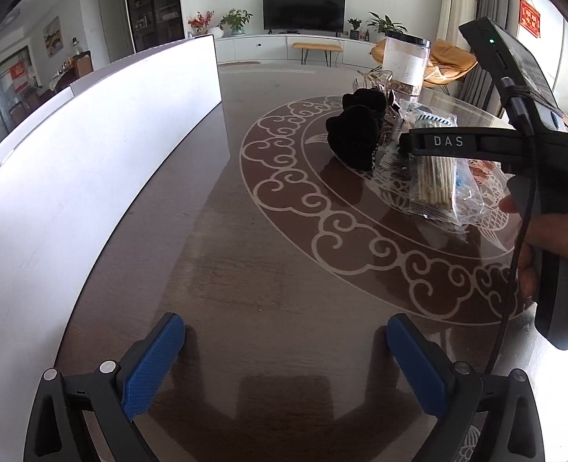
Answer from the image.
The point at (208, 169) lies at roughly 19.6 centimeters from the camera.
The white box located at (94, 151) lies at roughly 11.7 centimeters from the camera.
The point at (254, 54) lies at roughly 216.6 centimeters from the camera.
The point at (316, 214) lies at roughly 16.1 centimeters from the camera.
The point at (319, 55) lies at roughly 206.0 centimeters from the camera.
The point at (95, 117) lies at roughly 10.9 centimeters from the camera.
